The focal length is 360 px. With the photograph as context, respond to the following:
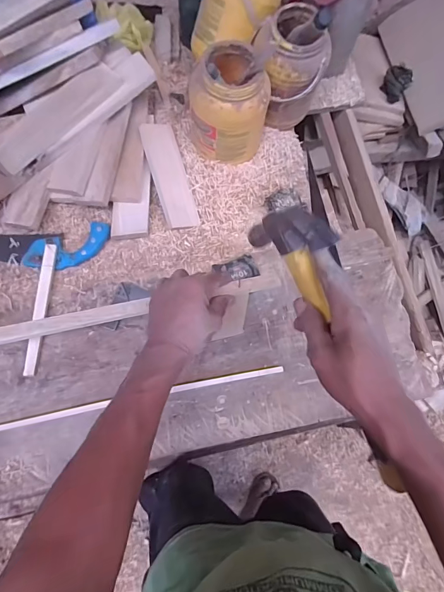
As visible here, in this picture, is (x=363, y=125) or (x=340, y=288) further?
(x=363, y=125)

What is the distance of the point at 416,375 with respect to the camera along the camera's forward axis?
704 mm

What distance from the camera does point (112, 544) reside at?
0.914ft

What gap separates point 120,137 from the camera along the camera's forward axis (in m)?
0.74

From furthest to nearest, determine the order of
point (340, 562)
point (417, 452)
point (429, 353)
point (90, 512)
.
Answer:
point (429, 353) > point (340, 562) > point (417, 452) > point (90, 512)

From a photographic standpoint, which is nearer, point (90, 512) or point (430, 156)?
point (90, 512)

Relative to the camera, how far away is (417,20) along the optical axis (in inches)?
42.59

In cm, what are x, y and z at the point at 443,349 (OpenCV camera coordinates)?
(82.7, 19.9, 134.1)

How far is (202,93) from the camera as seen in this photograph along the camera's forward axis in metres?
0.66

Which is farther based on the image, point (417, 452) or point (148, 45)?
point (148, 45)

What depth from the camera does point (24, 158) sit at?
700 millimetres

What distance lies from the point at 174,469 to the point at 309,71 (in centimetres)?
92.9

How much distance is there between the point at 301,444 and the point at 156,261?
0.97 metres

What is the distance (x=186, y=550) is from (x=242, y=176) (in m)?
0.72

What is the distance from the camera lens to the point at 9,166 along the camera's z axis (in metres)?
0.69

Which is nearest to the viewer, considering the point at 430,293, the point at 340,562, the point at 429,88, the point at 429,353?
the point at 340,562

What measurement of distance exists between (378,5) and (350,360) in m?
1.29

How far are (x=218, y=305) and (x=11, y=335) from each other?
28.2 cm

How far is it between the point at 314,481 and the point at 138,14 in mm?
1526

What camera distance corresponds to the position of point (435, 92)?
103.0 cm

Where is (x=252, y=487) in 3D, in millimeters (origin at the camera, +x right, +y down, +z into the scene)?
(113, 695, 1306)

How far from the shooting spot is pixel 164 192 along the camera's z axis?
2.489ft

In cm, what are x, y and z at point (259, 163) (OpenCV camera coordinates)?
(8.9, -31.2, 83.1)
